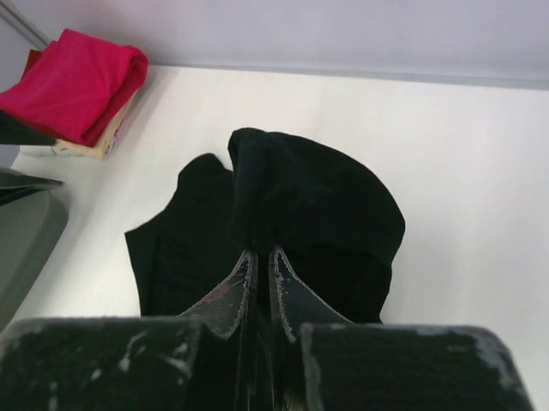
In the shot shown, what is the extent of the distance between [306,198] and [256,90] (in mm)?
537

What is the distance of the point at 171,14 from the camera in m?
0.620

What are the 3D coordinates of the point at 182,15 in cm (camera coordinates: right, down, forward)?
(-17.0, -35.7, 61.6)

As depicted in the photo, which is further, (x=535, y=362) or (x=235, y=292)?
(x=535, y=362)

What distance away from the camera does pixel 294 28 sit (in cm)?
56.6

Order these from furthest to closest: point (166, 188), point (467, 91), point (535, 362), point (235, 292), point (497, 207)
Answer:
1. point (166, 188)
2. point (467, 91)
3. point (497, 207)
4. point (535, 362)
5. point (235, 292)

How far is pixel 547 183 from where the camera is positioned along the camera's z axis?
0.458 metres

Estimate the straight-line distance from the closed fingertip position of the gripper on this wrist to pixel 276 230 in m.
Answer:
0.011

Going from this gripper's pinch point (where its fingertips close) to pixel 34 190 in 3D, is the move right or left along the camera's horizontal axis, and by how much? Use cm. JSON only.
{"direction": "left", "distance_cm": 30.3}

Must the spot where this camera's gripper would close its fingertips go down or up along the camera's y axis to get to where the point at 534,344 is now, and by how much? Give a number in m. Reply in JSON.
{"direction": "down", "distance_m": 0.142}

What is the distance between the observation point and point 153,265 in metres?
0.566

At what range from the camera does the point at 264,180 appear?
0.154m

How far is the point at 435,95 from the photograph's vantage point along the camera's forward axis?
549 millimetres

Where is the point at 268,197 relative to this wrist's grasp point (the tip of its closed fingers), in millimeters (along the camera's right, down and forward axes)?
(1, -25, 1)

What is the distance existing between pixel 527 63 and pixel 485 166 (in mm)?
170

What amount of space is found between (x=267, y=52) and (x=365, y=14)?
0.204 m

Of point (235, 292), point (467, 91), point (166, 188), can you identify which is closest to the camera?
point (235, 292)

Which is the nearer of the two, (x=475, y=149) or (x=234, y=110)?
(x=475, y=149)

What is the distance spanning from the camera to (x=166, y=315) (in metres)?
0.528

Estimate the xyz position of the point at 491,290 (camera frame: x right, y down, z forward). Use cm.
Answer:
(27.8, 10.5, 42.5)

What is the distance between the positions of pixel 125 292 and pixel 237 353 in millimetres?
593

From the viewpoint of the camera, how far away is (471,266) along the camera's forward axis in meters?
0.441

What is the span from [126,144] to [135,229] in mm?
197

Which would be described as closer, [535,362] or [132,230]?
[535,362]

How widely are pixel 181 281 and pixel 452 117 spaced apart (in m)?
0.505

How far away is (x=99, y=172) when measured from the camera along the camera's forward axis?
2.242ft

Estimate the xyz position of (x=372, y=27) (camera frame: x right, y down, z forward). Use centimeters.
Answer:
(15.2, -28.0, 51.6)
